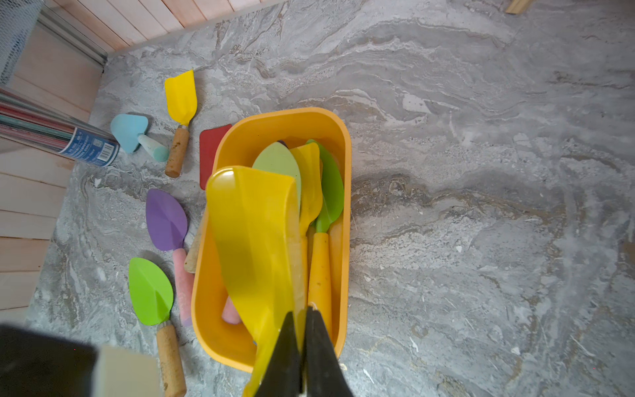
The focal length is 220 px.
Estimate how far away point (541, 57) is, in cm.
23.9
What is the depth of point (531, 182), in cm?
21.7
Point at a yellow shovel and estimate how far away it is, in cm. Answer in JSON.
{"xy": [179, 86], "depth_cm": 40.6}
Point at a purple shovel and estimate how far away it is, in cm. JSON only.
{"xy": [166, 219], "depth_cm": 35.6}
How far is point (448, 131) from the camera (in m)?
0.254
